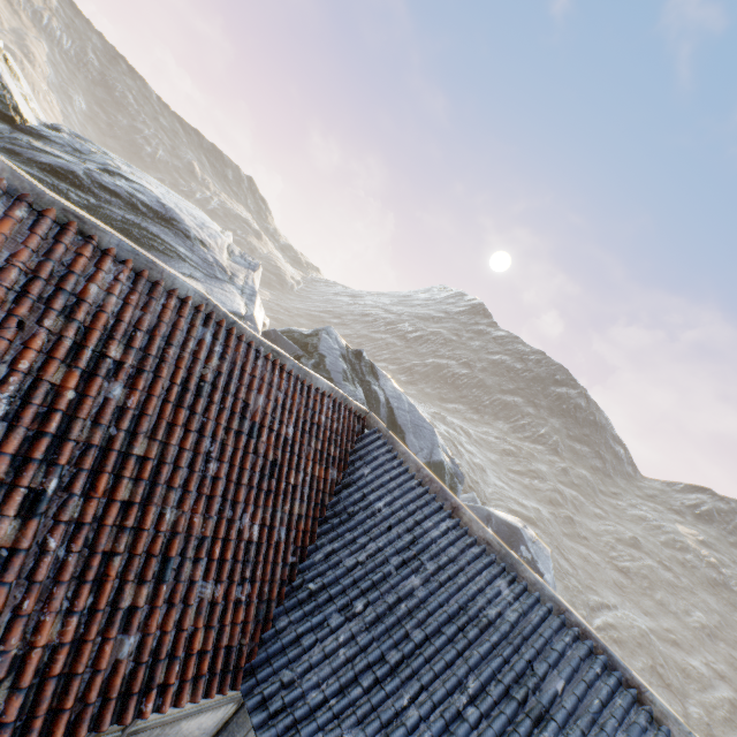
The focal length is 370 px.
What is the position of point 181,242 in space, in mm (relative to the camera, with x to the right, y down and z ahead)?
(-9537, -6427, 18781)

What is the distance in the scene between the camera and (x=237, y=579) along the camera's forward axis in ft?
15.0

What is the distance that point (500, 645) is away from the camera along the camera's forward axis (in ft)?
15.6

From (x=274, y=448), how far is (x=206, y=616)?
7.08ft

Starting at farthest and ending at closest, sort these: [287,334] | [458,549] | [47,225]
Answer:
[287,334] → [458,549] → [47,225]

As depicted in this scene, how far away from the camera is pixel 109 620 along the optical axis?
3330 mm

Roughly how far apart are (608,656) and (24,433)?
268 inches

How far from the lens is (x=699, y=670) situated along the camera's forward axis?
38250 mm

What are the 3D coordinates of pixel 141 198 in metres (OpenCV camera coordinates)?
(-11.13, -8.31, 18.03)

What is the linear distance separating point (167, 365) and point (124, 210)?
17.7m

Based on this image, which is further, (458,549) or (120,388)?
(458,549)

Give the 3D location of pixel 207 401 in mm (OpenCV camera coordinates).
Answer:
(-2035, 416, 4668)

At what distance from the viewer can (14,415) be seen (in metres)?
3.04

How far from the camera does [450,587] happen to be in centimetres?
530

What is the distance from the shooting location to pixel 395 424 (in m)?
22.8

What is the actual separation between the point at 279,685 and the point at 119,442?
11.1ft

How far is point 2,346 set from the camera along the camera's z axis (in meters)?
3.02

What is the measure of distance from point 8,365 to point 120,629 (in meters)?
2.55

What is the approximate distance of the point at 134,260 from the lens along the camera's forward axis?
4.12 meters

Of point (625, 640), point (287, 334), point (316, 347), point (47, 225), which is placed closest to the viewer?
point (47, 225)

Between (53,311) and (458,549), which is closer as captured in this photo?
(53,311)

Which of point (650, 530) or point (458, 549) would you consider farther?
point (650, 530)

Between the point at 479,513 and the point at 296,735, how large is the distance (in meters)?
24.4
